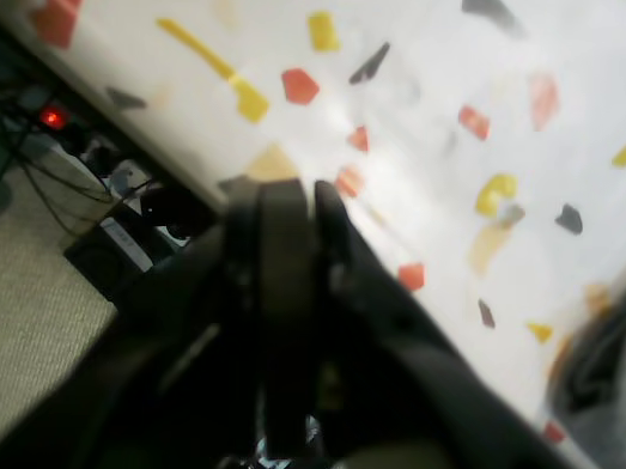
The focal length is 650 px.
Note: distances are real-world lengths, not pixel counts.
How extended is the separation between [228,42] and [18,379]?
922 mm

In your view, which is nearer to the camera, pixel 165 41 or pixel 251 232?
pixel 251 232

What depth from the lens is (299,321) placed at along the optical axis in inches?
3.77

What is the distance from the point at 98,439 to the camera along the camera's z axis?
0.216ft

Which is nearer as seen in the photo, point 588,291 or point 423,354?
point 423,354

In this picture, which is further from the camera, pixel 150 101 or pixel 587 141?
pixel 587 141

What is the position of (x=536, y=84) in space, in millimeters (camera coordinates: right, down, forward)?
(55, -37, 165)

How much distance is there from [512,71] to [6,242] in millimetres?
861

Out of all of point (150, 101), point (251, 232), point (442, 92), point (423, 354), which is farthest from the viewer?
point (442, 92)

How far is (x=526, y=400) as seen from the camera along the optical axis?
17.6 centimetres

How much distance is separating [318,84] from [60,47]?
0.056m

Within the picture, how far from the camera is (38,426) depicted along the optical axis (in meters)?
0.067

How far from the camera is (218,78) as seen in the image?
0.141 meters

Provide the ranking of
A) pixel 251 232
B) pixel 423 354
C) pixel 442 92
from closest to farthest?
pixel 423 354, pixel 251 232, pixel 442 92

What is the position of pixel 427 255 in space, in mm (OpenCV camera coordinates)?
(28, 5, 163)

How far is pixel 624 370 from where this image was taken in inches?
7.23

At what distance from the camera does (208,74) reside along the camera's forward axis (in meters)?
0.140

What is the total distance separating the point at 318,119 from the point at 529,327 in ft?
0.264

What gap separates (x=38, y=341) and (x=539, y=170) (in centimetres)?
89.3

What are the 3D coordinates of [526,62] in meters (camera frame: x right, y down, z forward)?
(0.052, -0.042, 0.164)

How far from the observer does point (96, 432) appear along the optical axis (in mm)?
67

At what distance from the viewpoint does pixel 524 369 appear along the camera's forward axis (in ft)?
0.578

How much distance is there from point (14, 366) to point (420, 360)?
967 mm
